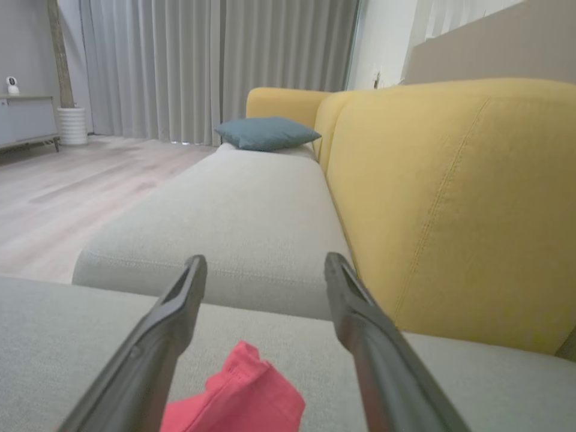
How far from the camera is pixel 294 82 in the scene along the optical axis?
342.4 cm

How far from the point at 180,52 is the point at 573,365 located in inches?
152.62

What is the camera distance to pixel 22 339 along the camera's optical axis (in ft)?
0.874

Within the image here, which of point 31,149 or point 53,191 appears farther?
point 31,149

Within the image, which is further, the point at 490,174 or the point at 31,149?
the point at 31,149

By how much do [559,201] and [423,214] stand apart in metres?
0.155

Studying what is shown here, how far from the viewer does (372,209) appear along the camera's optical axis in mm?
615

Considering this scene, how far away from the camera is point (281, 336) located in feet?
1.094

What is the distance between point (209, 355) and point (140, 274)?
291 mm

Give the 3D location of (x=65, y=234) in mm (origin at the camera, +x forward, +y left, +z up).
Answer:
(1210, 983, -80)

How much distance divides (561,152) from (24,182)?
2.463 m

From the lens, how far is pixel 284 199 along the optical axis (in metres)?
0.831

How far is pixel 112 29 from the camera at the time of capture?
127.43 inches

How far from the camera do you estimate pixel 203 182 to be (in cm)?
88.5

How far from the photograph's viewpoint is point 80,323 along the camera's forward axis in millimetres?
303

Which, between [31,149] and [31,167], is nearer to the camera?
[31,167]

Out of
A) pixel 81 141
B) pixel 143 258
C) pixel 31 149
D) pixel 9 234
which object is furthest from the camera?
pixel 81 141

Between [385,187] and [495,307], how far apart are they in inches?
9.93

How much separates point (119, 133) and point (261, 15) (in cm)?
216.7

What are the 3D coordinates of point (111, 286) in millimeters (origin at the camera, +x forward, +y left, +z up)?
(500, 320, -127)

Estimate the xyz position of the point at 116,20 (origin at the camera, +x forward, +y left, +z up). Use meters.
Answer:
(3.208, 1.894, 2.162)

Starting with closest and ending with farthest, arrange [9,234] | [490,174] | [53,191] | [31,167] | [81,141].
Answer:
1. [490,174]
2. [9,234]
3. [53,191]
4. [31,167]
5. [81,141]

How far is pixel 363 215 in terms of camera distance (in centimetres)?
66.9
